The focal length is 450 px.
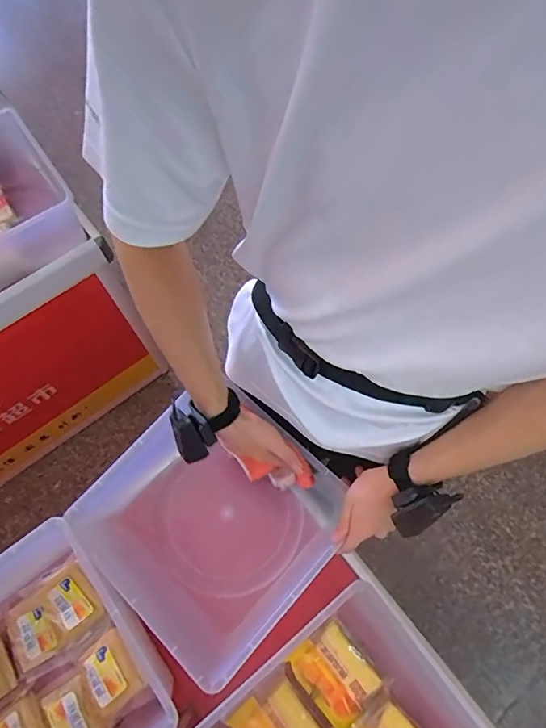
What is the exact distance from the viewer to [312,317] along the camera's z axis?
399 millimetres

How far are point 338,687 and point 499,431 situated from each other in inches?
17.90

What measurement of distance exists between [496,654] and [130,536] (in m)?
1.126

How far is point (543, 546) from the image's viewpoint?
1340 millimetres

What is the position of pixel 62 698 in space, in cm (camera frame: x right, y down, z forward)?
(-28.2, 44.8, 60.2)

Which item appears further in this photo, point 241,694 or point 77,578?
point 77,578

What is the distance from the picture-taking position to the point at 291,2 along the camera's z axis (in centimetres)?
19.1

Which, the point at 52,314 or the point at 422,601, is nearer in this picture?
the point at 52,314

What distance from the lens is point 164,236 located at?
0.344m

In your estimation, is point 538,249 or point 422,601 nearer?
point 538,249

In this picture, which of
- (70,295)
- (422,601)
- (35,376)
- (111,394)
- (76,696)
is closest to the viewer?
(76,696)

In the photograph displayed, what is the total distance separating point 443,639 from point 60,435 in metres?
1.277

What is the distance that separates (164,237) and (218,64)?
143mm

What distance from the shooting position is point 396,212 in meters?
0.257

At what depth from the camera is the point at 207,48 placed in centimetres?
22.0

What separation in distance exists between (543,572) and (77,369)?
1460 mm

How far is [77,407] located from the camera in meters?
1.375

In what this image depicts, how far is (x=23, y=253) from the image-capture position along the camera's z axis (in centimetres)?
83.6

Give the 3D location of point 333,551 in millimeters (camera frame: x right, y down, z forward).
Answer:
(78, 241, 578)

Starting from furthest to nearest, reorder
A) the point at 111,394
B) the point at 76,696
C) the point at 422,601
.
1. the point at 111,394
2. the point at 422,601
3. the point at 76,696

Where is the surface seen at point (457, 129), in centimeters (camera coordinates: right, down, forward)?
(8.4, -10.7, 20.4)

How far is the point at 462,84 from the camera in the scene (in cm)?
18.8
